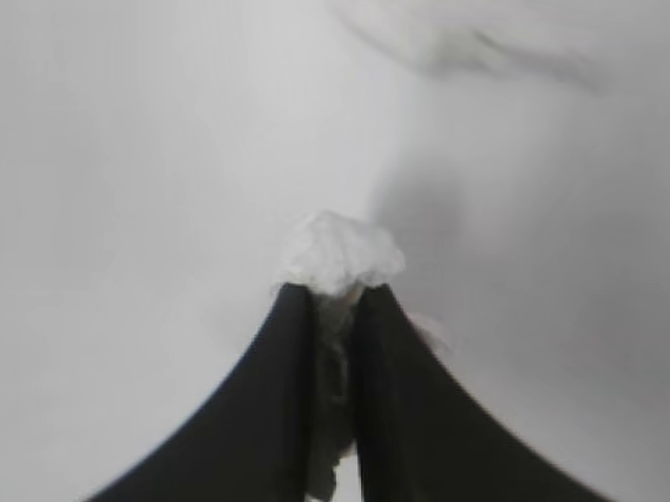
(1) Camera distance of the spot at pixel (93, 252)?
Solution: 18.0 centimetres.
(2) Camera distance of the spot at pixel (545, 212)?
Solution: Roughly 15.2 centimetres.
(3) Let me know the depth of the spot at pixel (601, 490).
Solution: Approximately 17.9 centimetres.
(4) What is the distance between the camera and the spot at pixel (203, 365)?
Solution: About 18.9 centimetres from the camera.
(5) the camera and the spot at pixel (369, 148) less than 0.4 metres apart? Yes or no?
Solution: yes
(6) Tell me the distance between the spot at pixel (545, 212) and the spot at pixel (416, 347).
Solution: About 7.2 centimetres, straight-line.
